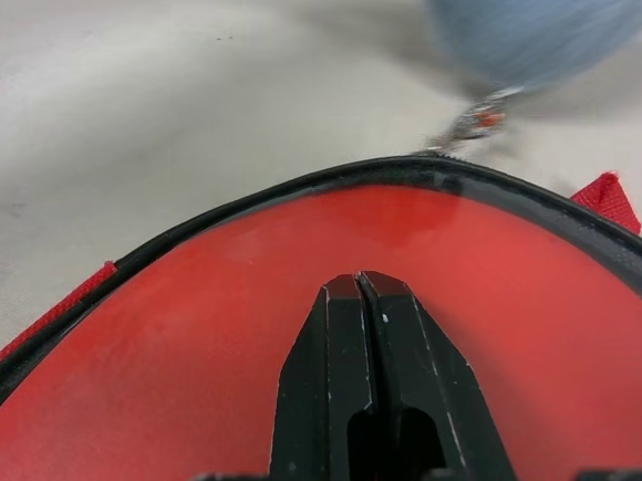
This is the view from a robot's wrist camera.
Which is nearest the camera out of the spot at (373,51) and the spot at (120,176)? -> spot at (120,176)
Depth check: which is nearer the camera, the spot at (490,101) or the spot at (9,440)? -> spot at (9,440)
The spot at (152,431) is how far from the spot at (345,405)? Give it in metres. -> 0.050
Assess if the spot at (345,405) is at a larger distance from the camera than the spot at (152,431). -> no
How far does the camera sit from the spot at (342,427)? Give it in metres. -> 0.058
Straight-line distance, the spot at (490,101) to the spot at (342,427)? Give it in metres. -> 0.137
